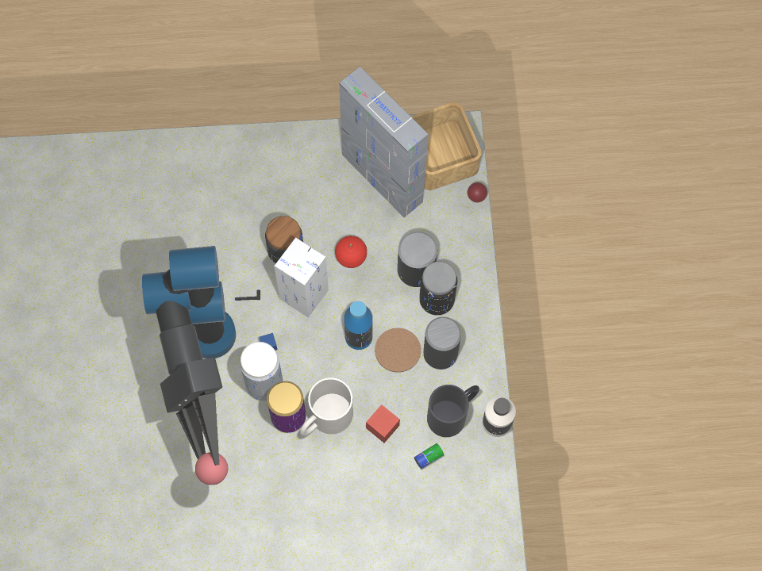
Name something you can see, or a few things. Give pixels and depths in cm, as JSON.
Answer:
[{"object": "block", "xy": [382, 423], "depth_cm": 276.9}, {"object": "battery", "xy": [429, 456], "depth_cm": 276.7}]

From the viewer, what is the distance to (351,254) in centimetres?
287.5

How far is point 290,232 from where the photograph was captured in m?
2.845

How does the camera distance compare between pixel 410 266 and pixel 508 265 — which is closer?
pixel 410 266

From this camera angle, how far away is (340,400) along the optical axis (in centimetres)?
282.6

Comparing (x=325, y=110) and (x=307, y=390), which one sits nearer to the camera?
(x=307, y=390)

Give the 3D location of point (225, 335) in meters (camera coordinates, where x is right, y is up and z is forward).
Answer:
(-0.294, -0.095, 2.837)

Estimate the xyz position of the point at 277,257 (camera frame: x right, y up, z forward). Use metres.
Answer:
(-0.198, 0.054, 2.881)

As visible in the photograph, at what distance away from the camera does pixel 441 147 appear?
3.013 meters

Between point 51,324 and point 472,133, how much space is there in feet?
2.935

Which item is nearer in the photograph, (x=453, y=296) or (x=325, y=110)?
(x=453, y=296)

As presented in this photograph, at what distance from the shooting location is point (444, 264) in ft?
9.168

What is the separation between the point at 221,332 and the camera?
282.2 centimetres

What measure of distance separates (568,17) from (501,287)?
0.826m

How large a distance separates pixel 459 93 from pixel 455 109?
3.660ft

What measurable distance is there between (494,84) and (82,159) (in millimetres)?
1451

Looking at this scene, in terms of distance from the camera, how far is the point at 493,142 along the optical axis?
4.035 metres

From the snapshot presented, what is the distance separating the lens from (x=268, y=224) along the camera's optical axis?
285.2 cm
